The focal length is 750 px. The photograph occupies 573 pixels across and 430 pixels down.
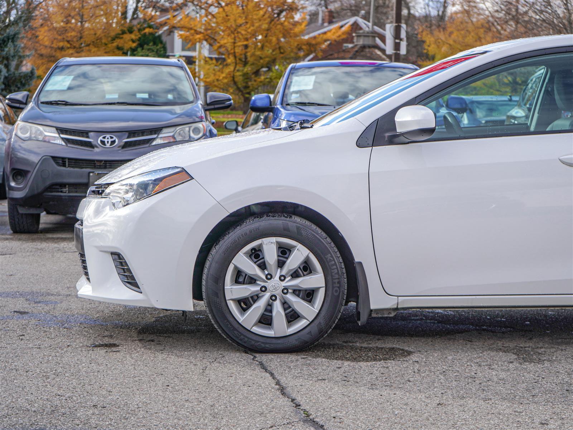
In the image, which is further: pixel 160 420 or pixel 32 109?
pixel 32 109

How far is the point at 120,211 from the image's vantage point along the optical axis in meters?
3.98

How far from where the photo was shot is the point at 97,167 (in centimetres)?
737

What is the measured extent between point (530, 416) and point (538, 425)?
10 centimetres

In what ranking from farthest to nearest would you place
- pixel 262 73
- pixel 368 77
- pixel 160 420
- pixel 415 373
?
pixel 262 73, pixel 368 77, pixel 415 373, pixel 160 420

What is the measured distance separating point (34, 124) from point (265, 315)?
452 cm

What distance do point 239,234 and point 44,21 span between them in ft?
86.1

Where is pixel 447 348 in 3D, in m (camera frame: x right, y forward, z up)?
(0.90, 4.18, -0.74)

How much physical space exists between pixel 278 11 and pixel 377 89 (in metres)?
19.6

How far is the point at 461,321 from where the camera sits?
4.84 m

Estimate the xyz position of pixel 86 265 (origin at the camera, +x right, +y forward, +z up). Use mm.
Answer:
(-1134, 4270, -285)

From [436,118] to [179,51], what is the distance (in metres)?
53.5

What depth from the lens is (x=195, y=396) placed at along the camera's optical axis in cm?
336

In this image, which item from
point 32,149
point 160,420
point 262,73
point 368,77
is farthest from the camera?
point 262,73

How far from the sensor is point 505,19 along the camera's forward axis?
15.9m

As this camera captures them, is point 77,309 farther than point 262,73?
No

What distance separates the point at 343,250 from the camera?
157 inches

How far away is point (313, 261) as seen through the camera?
3.90m

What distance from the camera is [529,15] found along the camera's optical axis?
47.6 ft

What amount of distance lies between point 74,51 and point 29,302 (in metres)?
24.8

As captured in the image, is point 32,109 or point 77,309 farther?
point 32,109

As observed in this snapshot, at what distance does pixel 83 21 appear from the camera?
91.5ft

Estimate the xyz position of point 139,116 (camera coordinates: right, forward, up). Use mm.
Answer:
(-1486, 7613, 990)
